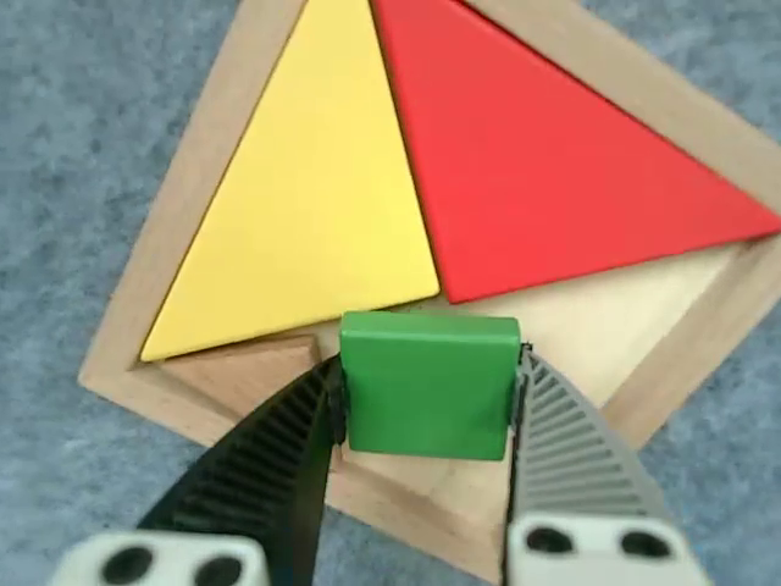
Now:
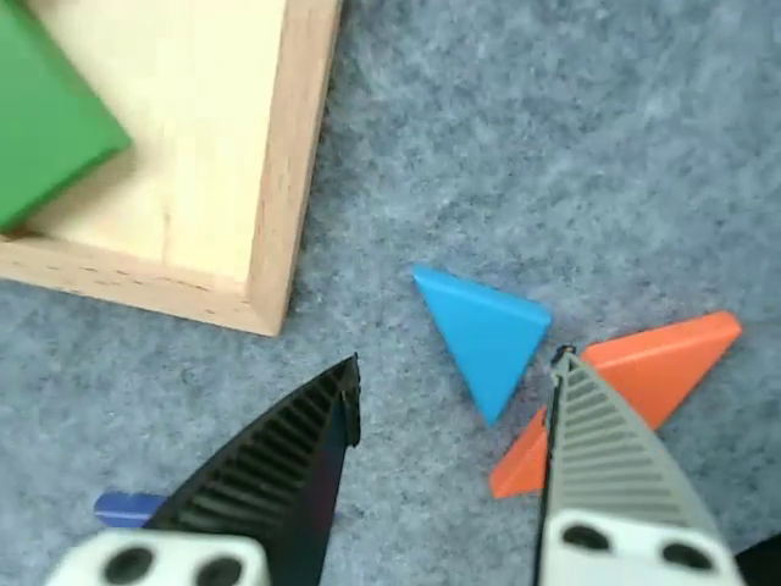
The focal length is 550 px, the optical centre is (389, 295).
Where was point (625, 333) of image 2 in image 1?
out of view
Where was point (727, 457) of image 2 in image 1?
out of view
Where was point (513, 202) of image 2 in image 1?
[722, 528]
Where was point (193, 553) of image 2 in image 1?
on the gripper
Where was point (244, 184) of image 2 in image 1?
hidden
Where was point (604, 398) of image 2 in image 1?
on the gripper
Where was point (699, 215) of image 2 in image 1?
out of view
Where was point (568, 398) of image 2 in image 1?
on the gripper
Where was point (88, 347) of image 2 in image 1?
hidden
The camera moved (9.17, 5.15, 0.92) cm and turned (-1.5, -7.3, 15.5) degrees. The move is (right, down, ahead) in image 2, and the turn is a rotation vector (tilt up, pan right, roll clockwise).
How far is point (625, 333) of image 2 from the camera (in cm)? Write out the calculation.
Same point in image 1: out of view, so can't triangulate
Estimated depth ≈ 13.8 cm
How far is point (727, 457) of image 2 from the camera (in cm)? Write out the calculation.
Same point in image 1: out of view, so can't triangulate
Estimated depth ≈ 15.0 cm
